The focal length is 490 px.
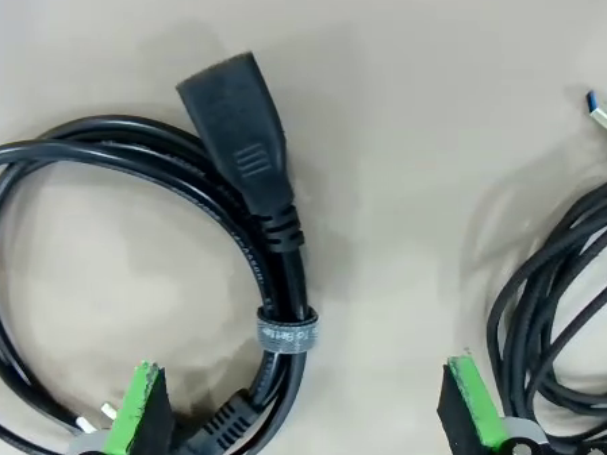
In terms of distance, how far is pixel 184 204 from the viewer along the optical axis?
0.16m

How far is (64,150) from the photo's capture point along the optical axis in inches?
5.53

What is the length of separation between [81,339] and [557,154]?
0.19m

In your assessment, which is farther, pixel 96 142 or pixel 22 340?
pixel 22 340

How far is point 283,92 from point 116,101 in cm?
5.5

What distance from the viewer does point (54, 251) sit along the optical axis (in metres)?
0.17

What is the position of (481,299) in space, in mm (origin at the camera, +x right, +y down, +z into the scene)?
(68, 27, 176)

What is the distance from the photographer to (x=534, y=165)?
0.523 ft

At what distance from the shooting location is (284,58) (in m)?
0.15

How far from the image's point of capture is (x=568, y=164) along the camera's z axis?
15.9 centimetres

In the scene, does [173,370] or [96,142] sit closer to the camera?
[96,142]

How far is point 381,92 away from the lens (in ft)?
0.49

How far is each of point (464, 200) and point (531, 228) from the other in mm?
30

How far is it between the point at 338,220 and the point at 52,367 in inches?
5.28

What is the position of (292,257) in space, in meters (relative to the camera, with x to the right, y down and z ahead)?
(-0.003, 0.009, 0.152)

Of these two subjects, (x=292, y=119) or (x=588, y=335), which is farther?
(x=588, y=335)

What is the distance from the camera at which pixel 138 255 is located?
0.547ft
